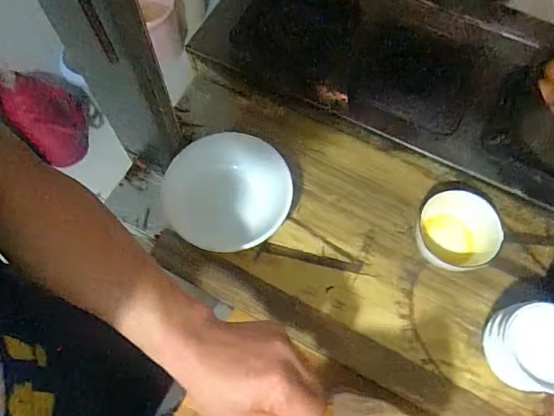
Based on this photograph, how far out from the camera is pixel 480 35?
27.99 inches

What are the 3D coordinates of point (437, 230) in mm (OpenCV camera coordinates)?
(221, 30, 614)

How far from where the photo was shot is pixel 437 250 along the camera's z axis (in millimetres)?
606

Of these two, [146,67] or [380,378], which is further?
[380,378]

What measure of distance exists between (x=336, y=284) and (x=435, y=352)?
14.7 centimetres

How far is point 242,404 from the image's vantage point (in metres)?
0.346

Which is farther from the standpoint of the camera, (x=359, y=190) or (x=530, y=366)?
(x=359, y=190)

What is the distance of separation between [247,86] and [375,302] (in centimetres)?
38.5

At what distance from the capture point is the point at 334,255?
609mm

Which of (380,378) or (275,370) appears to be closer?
(275,370)

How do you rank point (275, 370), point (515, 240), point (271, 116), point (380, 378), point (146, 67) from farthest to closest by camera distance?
point (271, 116)
point (515, 240)
point (380, 378)
point (146, 67)
point (275, 370)

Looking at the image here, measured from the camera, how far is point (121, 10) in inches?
16.28

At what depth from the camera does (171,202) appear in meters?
0.668

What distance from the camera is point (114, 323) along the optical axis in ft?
1.239

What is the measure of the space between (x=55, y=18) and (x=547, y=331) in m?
0.622

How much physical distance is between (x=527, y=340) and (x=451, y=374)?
101mm

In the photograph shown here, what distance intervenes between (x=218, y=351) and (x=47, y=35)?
1.272 ft

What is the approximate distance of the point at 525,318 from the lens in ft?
1.658

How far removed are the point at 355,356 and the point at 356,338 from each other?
22 millimetres

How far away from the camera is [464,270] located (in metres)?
0.587

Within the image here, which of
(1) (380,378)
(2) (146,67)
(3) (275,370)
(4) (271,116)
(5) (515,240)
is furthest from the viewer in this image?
(4) (271,116)

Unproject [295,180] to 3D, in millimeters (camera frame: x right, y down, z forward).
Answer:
(27, -40, 650)

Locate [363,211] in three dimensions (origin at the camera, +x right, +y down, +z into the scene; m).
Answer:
(0.123, 0.005, 0.636)
